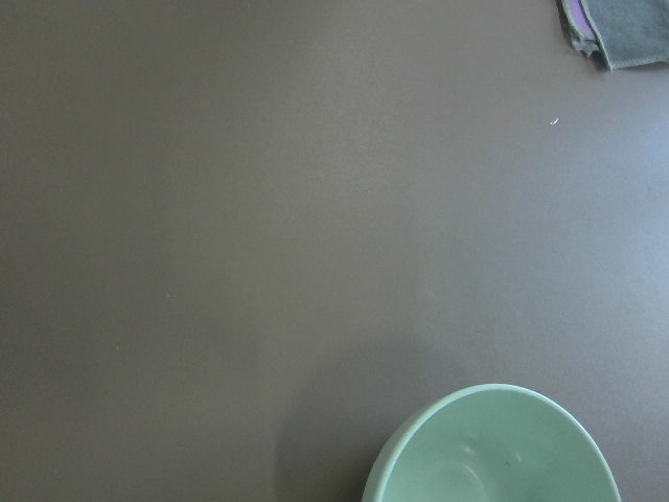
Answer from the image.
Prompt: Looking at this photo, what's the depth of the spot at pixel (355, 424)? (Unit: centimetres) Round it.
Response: 26 cm.

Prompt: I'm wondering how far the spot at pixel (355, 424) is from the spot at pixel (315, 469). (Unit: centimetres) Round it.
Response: 3 cm.

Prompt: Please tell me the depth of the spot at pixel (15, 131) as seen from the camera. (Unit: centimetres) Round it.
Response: 25 cm.

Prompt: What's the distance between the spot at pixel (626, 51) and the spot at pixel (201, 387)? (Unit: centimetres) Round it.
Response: 43 cm.

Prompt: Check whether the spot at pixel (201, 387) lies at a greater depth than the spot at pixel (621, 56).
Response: No.

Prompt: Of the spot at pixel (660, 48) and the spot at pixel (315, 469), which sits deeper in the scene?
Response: The spot at pixel (660, 48).

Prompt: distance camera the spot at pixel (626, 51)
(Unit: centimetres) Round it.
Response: 41 cm.

